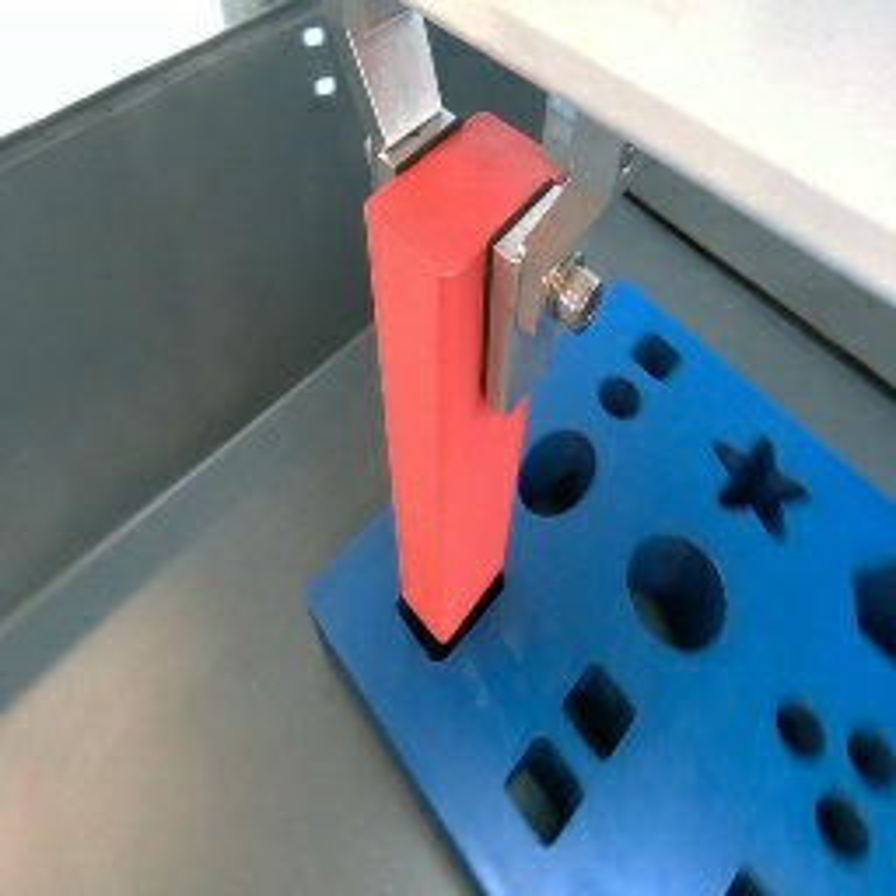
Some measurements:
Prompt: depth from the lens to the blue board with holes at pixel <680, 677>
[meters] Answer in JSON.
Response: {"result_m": 0.223}

